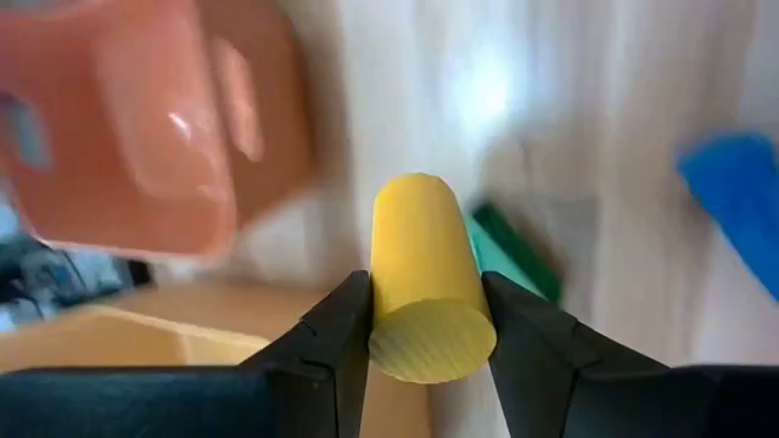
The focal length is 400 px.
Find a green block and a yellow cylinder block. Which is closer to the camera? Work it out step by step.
Green block: at (511, 248), depth ≈ 18.9 cm
Yellow cylinder block: at (418, 248), depth ≈ 9.5 cm
Compare the depths: 9.5 < 18.9
Closer to the camera: yellow cylinder block
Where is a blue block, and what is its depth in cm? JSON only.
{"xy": [737, 194], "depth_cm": 13.0}
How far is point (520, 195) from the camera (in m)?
0.194
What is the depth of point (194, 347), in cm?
34.3
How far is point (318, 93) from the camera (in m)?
0.228
